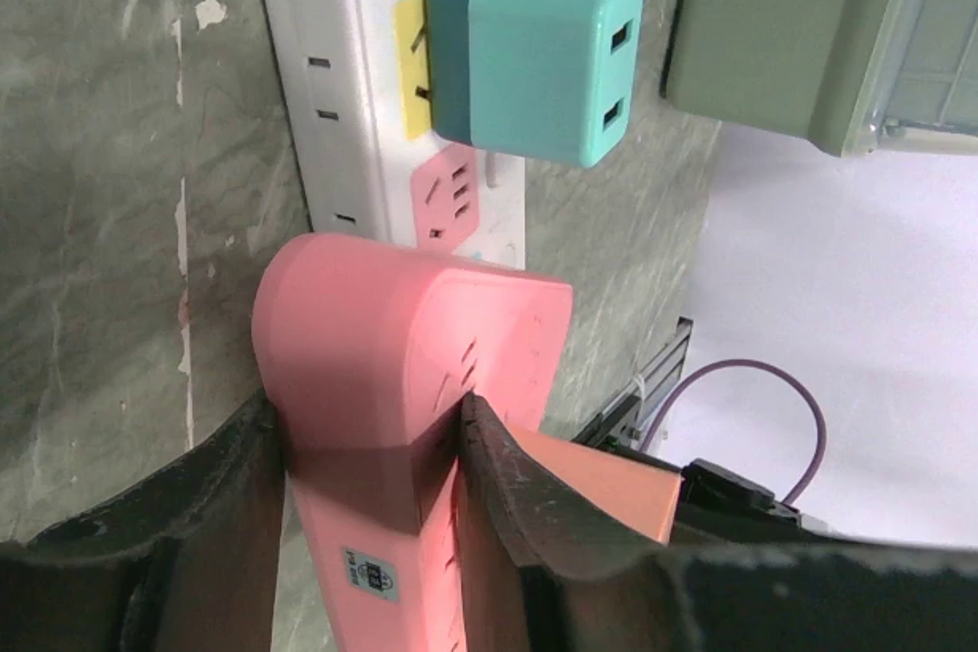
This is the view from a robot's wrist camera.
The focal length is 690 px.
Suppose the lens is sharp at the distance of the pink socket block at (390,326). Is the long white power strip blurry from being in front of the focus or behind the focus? Behind the focus
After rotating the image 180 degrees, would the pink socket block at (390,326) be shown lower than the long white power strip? No
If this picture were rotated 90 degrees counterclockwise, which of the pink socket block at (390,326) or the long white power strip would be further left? The long white power strip
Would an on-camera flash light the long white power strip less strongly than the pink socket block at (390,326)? Yes
